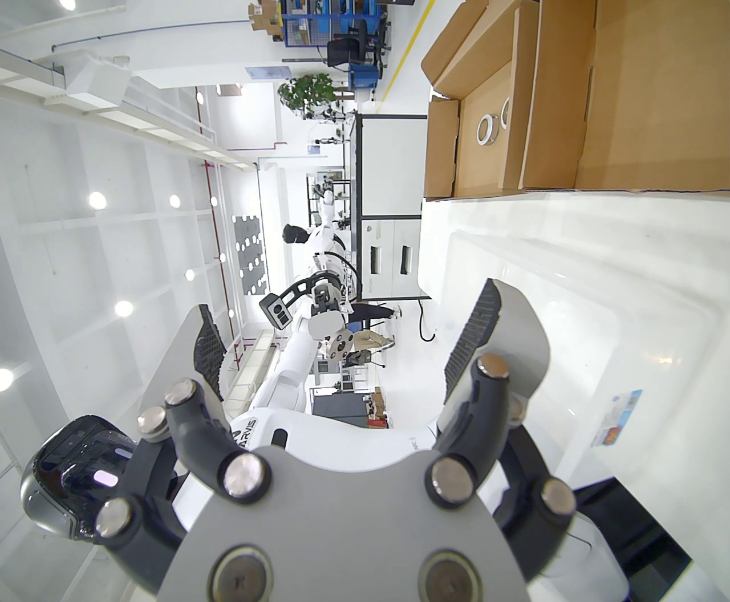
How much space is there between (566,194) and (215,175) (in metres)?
7.18

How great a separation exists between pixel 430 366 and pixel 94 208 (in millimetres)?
4742

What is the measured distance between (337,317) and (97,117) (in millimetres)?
5060

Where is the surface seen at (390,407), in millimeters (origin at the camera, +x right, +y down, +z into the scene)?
(640, 1785, 4285)

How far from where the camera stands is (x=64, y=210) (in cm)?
320.2

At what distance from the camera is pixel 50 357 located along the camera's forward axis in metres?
3.05

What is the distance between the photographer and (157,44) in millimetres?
3174

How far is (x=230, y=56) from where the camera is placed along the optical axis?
332.7 centimetres

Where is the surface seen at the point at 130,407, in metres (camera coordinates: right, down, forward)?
(-3.332, 1.733, 4.124)

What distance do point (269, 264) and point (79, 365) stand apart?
4.00 meters

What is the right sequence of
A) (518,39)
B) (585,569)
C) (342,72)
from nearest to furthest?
(518,39)
(585,569)
(342,72)

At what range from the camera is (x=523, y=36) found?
11.20 inches

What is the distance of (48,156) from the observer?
117.36 inches

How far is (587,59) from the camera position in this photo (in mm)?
255

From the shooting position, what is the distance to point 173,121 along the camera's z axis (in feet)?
14.74

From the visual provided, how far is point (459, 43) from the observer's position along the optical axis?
0.54 m

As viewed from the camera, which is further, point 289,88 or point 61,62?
point 289,88

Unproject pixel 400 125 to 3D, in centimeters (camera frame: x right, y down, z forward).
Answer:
(17.9, -59.8, 95.1)

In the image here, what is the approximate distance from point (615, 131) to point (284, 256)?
6750 mm

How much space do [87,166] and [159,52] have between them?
1.75 metres

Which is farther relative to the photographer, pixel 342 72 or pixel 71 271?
pixel 342 72

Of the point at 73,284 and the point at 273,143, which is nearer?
the point at 73,284

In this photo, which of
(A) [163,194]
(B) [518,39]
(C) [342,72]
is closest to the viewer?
(B) [518,39]
